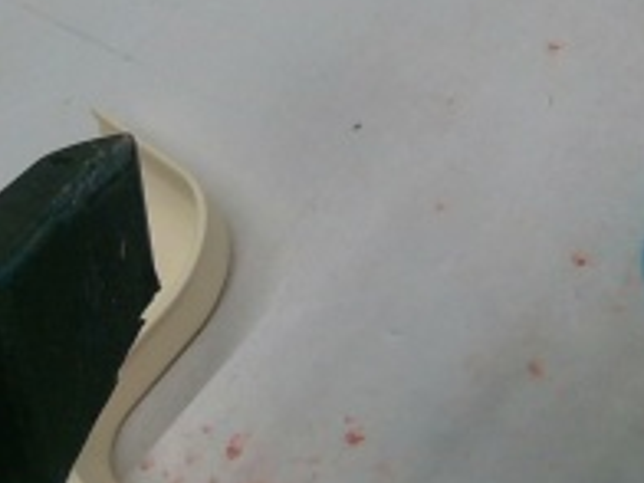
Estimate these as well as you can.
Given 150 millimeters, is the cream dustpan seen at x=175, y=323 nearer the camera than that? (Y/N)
N

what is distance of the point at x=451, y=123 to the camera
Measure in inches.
Around 8.2 inches.

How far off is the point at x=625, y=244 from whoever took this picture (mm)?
Depth: 167 millimeters.

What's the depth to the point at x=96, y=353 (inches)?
It's roughly 3.7 inches from the lens.

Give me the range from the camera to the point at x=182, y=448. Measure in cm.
It's about 19.2 centimeters away.

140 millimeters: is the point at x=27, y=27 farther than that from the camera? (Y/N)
Y

